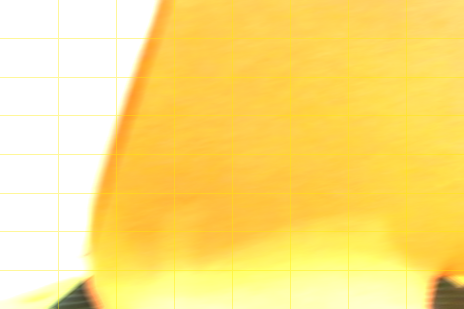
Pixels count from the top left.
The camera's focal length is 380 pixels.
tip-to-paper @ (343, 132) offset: right by 14 millimeters; up by 44 millimeters; back by 2 millimeters
